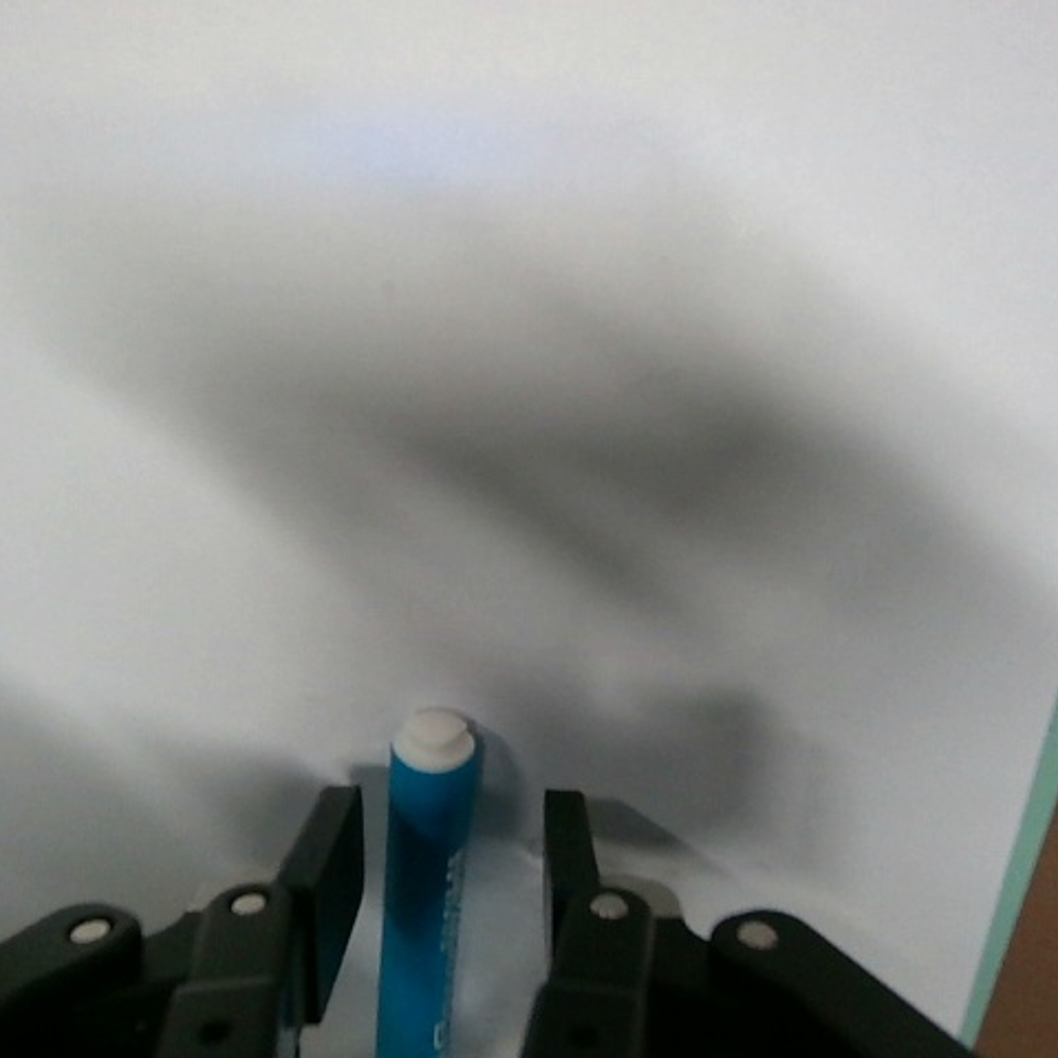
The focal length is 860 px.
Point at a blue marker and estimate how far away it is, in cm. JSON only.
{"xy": [433, 783], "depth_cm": 15.2}
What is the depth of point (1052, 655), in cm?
14.8
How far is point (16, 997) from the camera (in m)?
0.10
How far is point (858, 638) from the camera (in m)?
0.15
